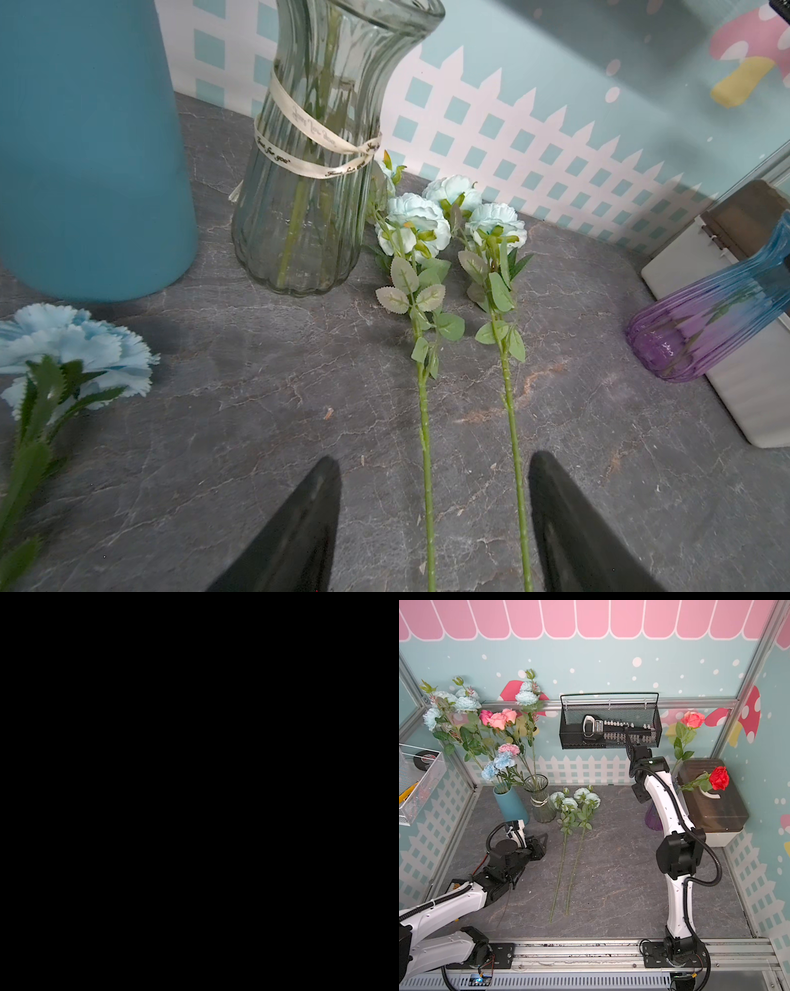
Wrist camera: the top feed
Question: How far is the blue carnation located at (56, 344) beyond where the jaws currently end, along the gripper axis?
Answer: 6.2 cm

Question: how far left-right is the blue carnation located at (56, 344) relative to the hand
Answer: Left 17.3 cm

